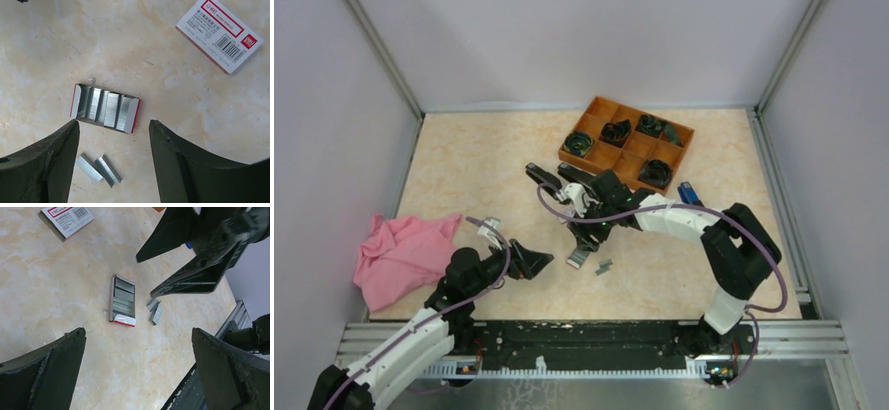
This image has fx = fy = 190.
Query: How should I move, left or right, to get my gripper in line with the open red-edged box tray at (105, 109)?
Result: left
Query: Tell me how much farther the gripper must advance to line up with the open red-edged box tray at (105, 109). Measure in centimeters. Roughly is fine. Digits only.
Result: 5
